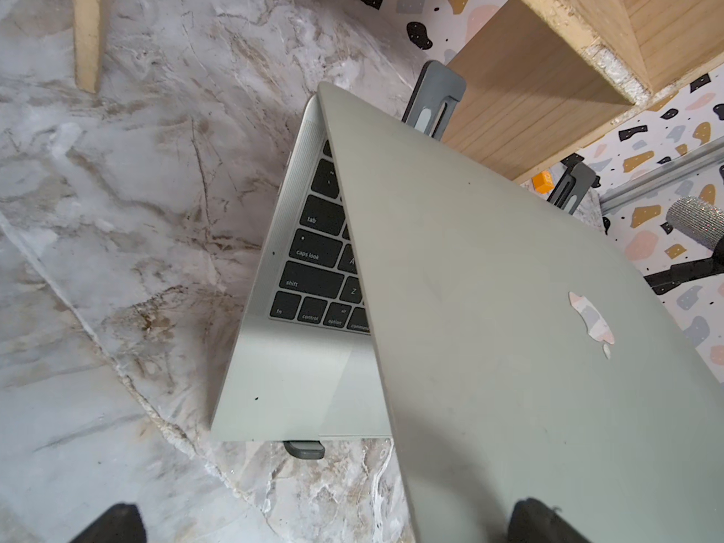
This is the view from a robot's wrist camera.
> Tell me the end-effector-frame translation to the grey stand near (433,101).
right 5.9 centimetres / up 9.3 centimetres / forward 17.6 centimetres
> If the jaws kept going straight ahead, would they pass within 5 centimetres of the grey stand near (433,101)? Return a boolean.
false
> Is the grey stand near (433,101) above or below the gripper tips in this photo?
above
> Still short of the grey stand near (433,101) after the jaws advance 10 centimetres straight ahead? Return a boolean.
true
